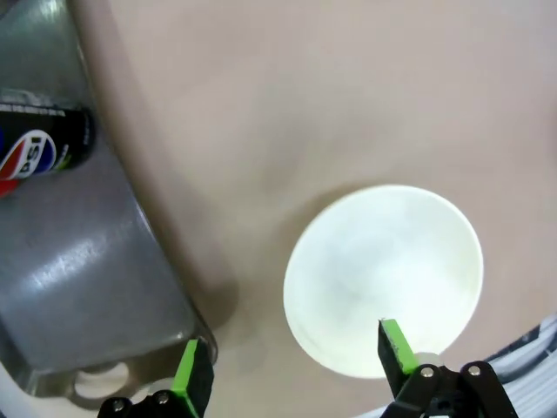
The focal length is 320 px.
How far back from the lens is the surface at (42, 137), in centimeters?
Roughly 13.3cm
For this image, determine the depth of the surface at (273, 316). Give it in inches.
Roughly 8.4in
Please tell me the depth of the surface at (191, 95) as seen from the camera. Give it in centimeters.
Roughly 18.6cm
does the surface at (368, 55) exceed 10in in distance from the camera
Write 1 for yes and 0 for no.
0
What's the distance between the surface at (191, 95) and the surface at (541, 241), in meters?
Roughly 0.285m
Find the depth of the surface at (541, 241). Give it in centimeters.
Roughly 19.0cm
